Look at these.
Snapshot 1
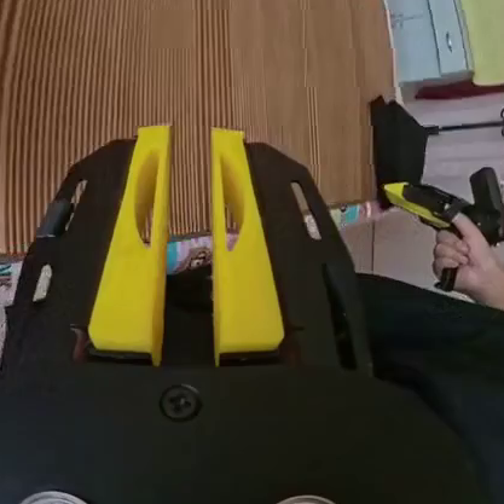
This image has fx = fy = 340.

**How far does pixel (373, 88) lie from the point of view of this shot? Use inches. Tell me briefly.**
The range from the camera to pixel (373, 88) is 38.8 inches.

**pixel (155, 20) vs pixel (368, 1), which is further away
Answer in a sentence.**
In terms of distance to the camera, between pixel (155, 20) and pixel (368, 1) the larger belongs to pixel (368, 1).

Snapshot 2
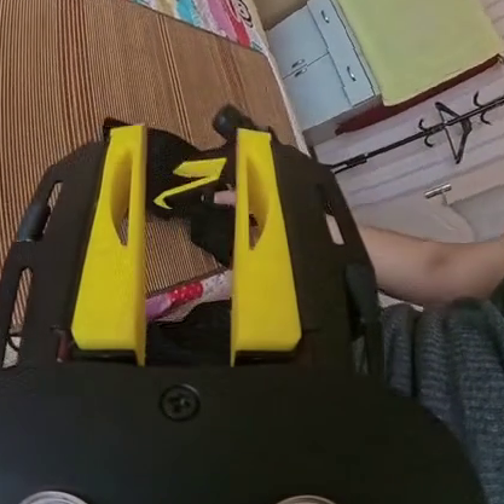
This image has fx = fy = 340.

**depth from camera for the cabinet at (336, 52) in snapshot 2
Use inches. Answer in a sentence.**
The range from the camera to the cabinet at (336, 52) in snapshot 2 is 78.1 inches.

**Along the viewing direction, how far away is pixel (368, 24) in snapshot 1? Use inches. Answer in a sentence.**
Along the camera's viewing axis, pixel (368, 24) in snapshot 1 is 37.2 inches out.

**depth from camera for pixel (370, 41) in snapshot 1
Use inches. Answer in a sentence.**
The z-distance from the camera to pixel (370, 41) in snapshot 1 is 37.8 inches.

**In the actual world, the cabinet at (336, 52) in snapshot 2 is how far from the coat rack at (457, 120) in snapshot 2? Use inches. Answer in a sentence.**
The Euclidean distance from the cabinet at (336, 52) in snapshot 2 to the coat rack at (457, 120) in snapshot 2 measures 38.4 inches.

